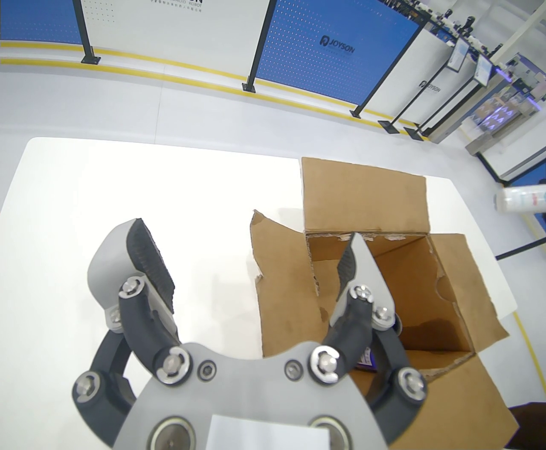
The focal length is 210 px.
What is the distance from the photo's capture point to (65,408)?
9.85 inches

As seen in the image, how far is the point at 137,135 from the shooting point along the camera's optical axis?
1.457 metres

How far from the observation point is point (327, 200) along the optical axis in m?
0.328

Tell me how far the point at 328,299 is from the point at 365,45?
2.635 meters

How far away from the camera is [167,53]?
180.6 cm

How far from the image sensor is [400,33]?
1.817m

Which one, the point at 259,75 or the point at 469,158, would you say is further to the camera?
the point at 469,158

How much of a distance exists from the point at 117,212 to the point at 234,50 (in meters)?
2.202

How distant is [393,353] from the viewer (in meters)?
0.077

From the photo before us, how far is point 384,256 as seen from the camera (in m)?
0.490

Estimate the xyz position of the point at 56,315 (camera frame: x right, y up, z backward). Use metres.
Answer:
(-0.317, -0.138, -0.296)

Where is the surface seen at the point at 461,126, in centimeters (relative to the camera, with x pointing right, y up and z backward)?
(392.5, 193.7, -362.3)

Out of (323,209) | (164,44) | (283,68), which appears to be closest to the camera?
(323,209)

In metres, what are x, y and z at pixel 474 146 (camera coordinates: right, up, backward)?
(3.883, 1.448, -3.349)

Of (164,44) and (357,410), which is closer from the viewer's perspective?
(357,410)

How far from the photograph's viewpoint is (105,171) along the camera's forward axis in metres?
0.421

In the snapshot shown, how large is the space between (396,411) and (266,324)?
33.0cm

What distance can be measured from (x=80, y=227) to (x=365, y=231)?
20.19 inches

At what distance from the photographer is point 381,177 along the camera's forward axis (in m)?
0.372

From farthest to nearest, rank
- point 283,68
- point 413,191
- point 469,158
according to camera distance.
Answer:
point 469,158 → point 283,68 → point 413,191

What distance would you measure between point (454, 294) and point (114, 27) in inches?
104.93

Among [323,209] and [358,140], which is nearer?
[323,209]

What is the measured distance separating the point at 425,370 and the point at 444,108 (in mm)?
3911
